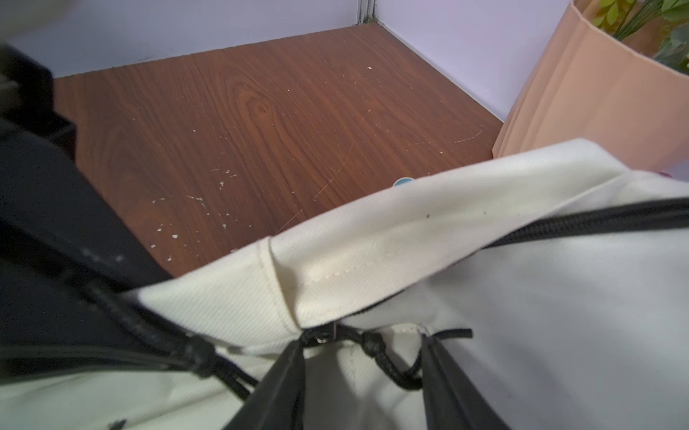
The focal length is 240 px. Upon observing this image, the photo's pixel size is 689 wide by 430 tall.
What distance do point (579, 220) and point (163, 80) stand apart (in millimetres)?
568

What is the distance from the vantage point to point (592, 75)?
9.64 inches

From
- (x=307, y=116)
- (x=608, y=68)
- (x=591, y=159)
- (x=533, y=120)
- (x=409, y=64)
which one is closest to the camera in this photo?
(x=591, y=159)

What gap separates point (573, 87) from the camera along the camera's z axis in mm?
263

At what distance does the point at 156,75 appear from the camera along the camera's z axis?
42.6 centimetres

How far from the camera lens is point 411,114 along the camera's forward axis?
0.450 metres

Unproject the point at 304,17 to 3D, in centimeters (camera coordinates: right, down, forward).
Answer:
(-9.9, -42.5, 55.9)

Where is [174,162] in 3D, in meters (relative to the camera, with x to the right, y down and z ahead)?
(-0.235, -0.064, 0.327)

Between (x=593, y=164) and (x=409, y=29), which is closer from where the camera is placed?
(x=593, y=164)

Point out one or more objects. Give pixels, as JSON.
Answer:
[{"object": "slider", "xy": [323, 335]}]

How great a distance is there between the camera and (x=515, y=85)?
0.438 meters

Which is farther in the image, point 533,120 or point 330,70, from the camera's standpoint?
point 330,70

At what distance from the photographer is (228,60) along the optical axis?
0.481 m

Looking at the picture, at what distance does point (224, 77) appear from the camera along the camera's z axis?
451 mm

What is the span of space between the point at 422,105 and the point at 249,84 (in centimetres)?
33.1

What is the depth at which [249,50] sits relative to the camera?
50.8cm

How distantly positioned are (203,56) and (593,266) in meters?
0.621

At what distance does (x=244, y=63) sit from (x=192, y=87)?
0.115 meters
